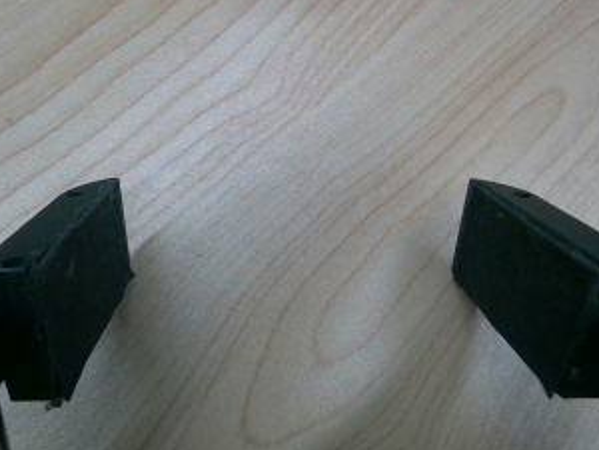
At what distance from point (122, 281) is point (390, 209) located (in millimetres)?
67

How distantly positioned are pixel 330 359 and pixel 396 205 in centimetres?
4.2

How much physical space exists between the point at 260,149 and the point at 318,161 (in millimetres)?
16

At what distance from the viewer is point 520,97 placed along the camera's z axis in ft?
0.43

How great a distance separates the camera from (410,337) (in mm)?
101

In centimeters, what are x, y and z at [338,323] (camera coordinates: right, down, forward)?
(0.9, 2.2, 10.1)

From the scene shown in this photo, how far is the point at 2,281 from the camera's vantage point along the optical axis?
0.188 ft

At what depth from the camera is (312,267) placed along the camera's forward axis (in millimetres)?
105

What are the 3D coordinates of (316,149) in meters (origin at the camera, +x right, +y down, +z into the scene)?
(0.004, -0.020, 0.118)

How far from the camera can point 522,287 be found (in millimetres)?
79

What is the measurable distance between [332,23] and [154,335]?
106 mm

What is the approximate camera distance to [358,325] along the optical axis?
10.1 cm

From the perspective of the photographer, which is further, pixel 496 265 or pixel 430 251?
pixel 430 251

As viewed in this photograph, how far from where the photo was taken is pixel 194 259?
4.05 inches

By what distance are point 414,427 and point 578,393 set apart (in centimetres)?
3.3

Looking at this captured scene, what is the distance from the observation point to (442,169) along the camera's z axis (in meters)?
0.12

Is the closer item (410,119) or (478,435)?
(478,435)

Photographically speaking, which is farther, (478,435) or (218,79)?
(218,79)

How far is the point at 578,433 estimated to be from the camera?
9.7 cm

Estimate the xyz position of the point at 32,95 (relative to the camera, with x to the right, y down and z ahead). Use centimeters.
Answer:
(-7.6, -3.7, 11.7)
